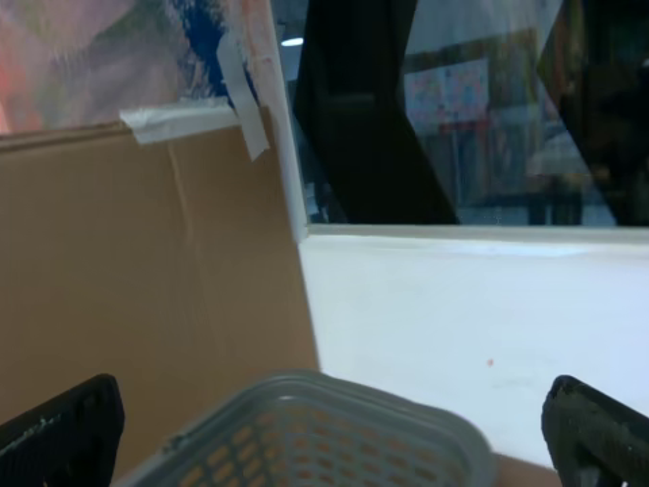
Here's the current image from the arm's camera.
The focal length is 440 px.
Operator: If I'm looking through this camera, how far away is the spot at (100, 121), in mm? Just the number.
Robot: 528
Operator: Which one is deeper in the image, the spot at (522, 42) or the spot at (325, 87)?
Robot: spot at (325, 87)
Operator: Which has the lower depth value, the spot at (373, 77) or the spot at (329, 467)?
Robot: spot at (329, 467)
